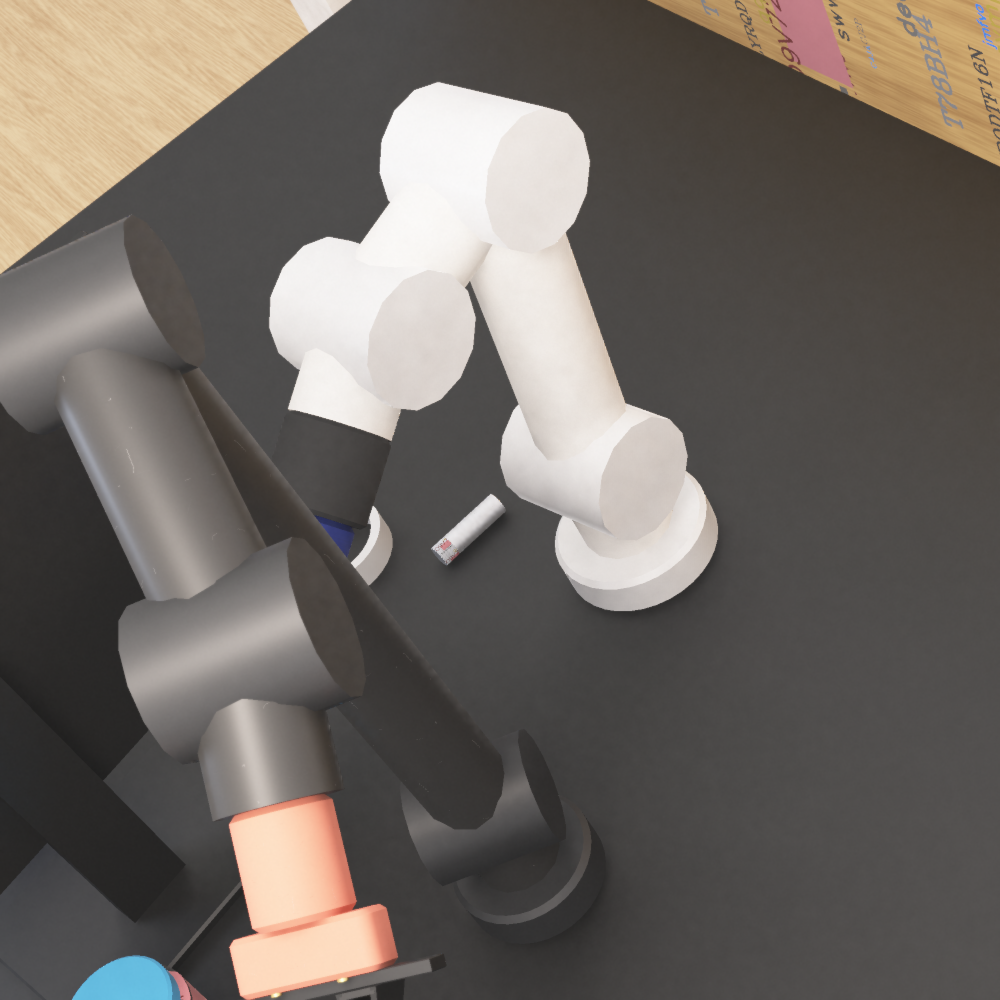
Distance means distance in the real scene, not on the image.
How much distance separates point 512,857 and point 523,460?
29.7cm

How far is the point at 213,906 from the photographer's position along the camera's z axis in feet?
4.727

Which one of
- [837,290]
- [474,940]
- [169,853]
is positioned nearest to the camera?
[474,940]

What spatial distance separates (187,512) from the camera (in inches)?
34.69

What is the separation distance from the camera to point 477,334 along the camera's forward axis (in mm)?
1751

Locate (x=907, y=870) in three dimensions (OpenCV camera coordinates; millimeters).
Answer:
(254, 231, 1249)

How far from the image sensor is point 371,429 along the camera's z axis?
126.3cm

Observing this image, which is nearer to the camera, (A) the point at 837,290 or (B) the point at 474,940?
(B) the point at 474,940

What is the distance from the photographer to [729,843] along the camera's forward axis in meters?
1.313

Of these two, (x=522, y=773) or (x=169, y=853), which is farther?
(x=169, y=853)

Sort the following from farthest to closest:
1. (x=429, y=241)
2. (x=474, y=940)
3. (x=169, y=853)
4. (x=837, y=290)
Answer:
(x=837, y=290), (x=169, y=853), (x=474, y=940), (x=429, y=241)

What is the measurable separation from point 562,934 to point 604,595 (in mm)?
263

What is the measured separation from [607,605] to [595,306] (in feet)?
1.114

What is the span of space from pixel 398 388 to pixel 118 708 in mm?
342

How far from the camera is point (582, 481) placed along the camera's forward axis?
1.386m

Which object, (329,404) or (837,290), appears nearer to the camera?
(329,404)

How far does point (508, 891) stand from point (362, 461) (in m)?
0.300

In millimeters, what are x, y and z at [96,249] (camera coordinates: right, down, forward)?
(-183, -114, 907)

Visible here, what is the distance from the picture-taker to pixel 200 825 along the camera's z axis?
4.909ft

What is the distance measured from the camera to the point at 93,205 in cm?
214.6

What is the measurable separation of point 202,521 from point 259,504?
0.137 meters

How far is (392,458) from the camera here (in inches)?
66.57

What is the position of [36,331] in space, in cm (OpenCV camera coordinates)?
(-20.9, -7.6, 90.4)
